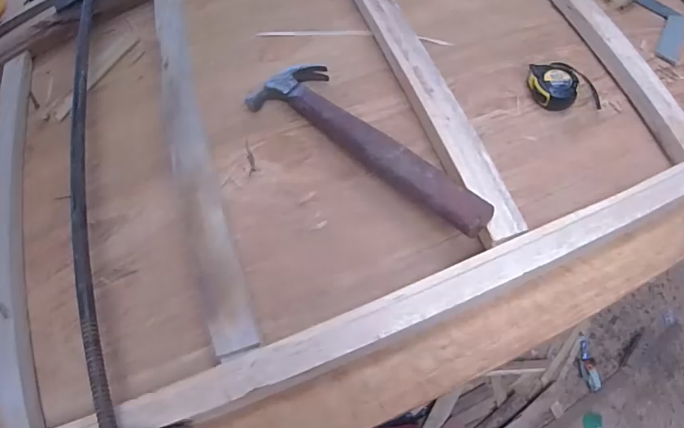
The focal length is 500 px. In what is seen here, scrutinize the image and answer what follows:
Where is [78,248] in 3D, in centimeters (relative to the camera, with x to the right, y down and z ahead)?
(-28.1, 3.2, 47.8)

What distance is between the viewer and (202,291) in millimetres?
490

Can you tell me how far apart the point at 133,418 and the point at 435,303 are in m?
0.314

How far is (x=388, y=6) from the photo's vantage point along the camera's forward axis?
2.138 feet

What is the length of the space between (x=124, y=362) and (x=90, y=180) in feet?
0.827

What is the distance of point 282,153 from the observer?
1.966ft

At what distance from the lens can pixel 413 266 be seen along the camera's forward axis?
20.62 inches

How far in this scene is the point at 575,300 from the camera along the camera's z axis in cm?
48.7

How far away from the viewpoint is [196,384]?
44.5 centimetres

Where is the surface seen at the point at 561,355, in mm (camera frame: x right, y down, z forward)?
(711, 463, 1477)

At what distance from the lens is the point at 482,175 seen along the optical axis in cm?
52.1

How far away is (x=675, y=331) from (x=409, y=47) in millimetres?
1525

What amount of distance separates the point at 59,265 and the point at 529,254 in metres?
0.543

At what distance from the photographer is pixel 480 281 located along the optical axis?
463 mm

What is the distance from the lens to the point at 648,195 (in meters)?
0.495

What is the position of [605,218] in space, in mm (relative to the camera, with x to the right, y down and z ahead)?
(280, 2, 482)
